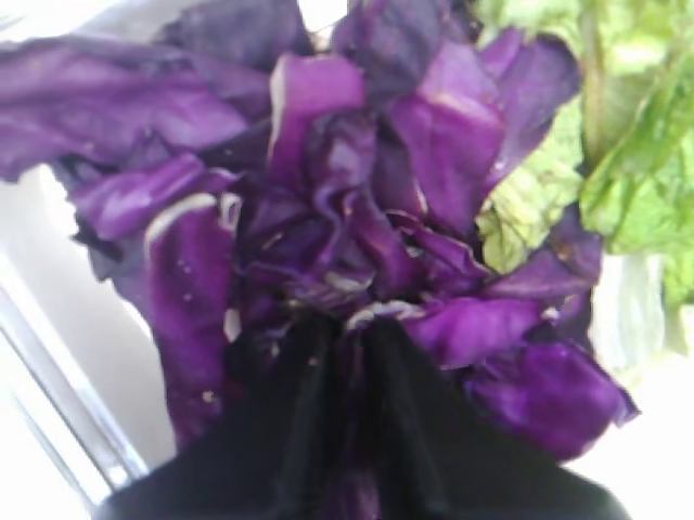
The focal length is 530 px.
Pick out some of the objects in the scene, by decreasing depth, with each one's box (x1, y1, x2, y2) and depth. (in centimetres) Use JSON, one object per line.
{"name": "green lettuce", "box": [580, 50, 694, 253], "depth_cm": 10.5}
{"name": "purple cabbage", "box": [0, 0, 634, 458], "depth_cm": 8.7}

